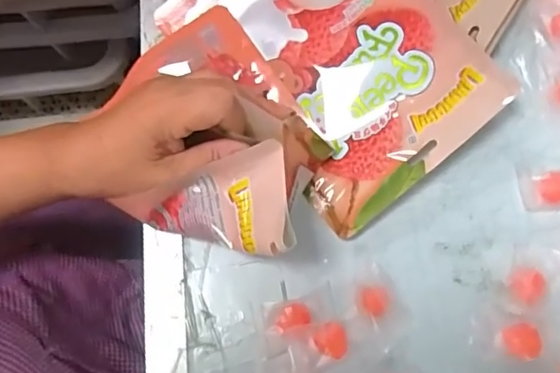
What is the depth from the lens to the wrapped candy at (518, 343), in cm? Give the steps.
Edge pixels: (500, 340), (542, 340)
Real size across the line of sight: about 2.5 cm
Size in the image = 542 - 500 = 42 px
Focal length: about 520 px
Depth = focal length * real size / size in the image = 520 * 2.5 / 42 = 31.0 cm
